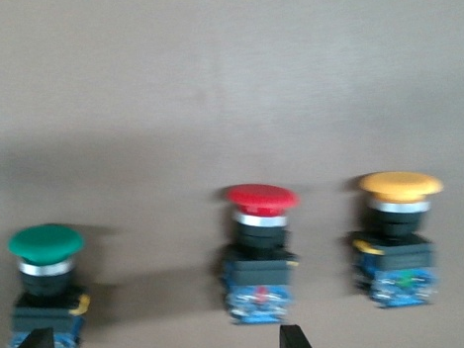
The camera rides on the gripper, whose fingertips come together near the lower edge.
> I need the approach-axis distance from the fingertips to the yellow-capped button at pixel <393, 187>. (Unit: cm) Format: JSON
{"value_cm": 5.6}
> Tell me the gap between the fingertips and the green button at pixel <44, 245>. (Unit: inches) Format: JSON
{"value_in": 3.4}
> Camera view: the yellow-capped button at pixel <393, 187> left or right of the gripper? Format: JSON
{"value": "right"}
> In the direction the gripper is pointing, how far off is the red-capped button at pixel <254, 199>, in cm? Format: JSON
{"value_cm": 4.8}
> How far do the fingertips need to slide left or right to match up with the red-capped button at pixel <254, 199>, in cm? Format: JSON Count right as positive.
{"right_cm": 4.5}
